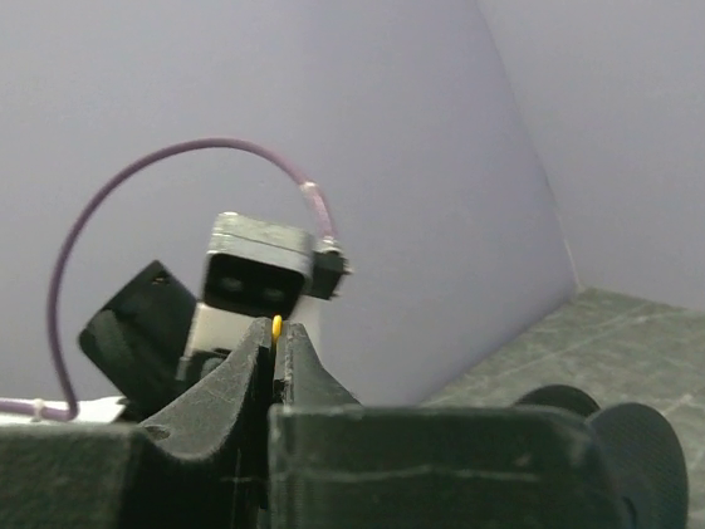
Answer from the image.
Along the viewing direction, how far away is the point at x=259, y=211? Roughly is fine. Reply in plain English.
From the lens, the point at x=259, y=211 is about 74 centimetres away.
How much distance separates the camera from the point at x=216, y=246? Roughly is fine. Reply in plain English.
The point at x=216, y=246 is at a depth of 22 centimetres.
what is distance of the point at x=309, y=166 to the camera
Roughly is fine. Reply in plain English.
The range from the camera to the point at x=309, y=166 is 76 centimetres.
How far back from the lens is the point at x=233, y=177? Roughly is fine. Reply in plain English.
In this image, the depth of the point at x=233, y=177 is roughly 72 centimetres.
